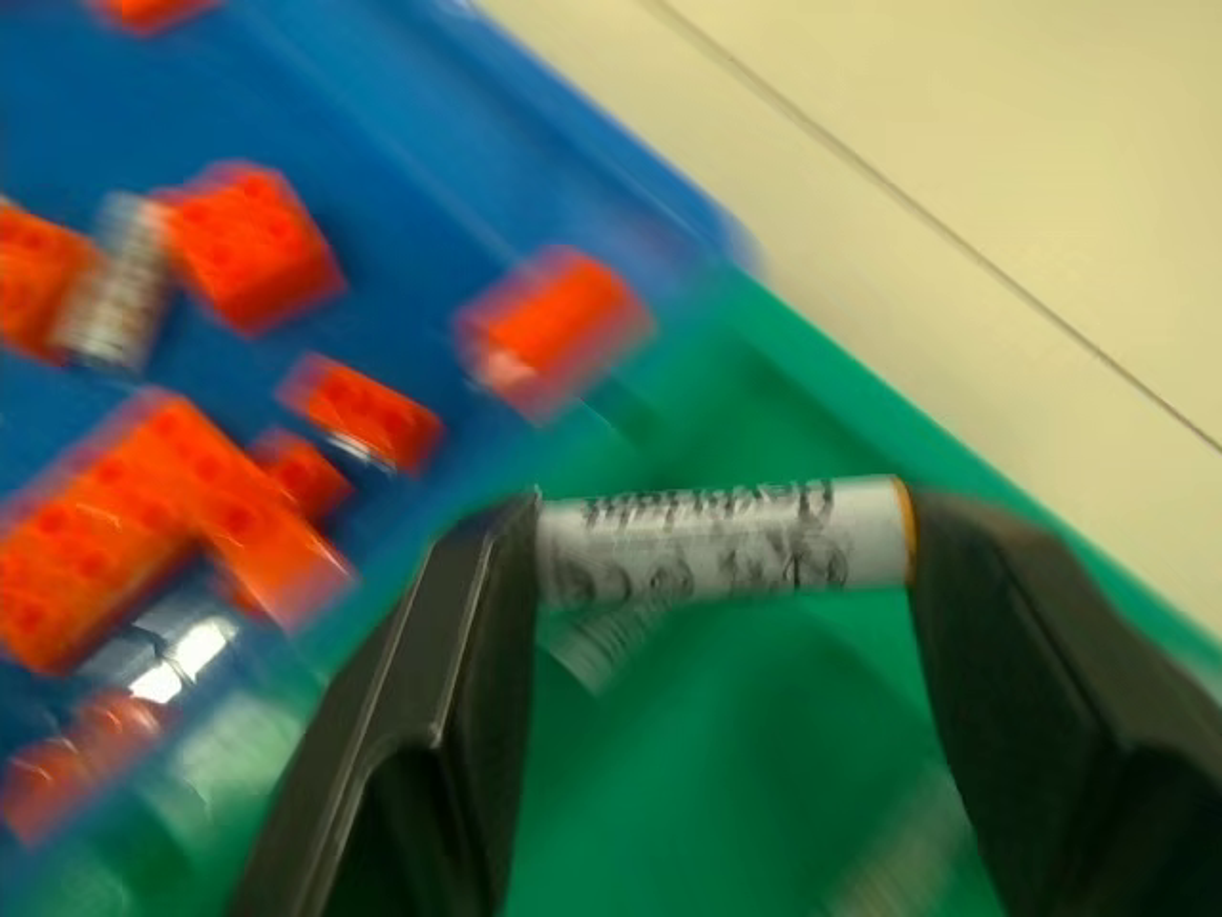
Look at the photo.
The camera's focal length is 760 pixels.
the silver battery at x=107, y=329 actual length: 2 inches
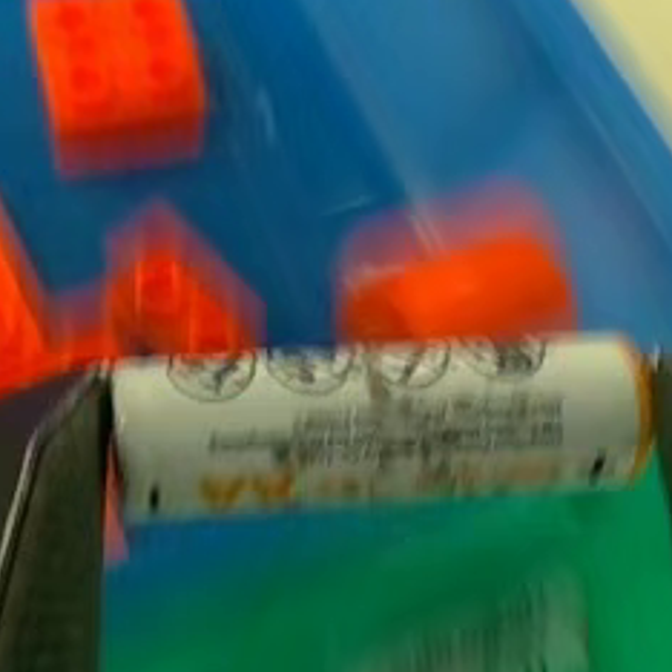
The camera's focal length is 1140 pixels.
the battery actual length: 2 inches
